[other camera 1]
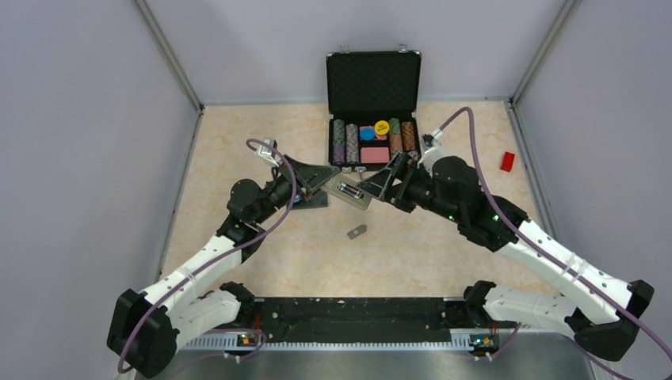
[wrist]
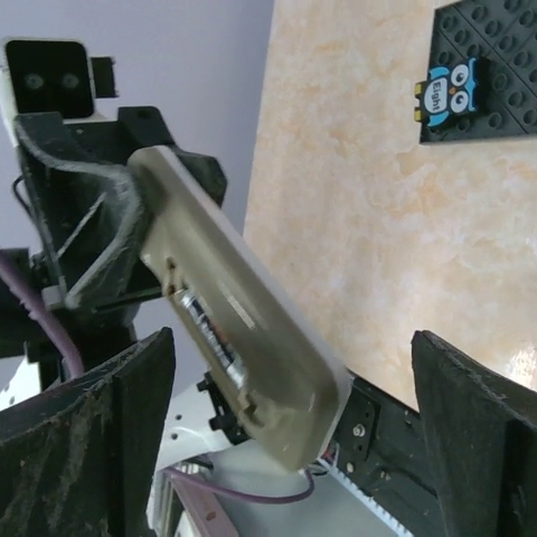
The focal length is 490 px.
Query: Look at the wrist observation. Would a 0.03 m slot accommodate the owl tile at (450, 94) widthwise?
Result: no
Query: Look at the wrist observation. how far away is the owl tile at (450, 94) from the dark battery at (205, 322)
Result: 0.355 m
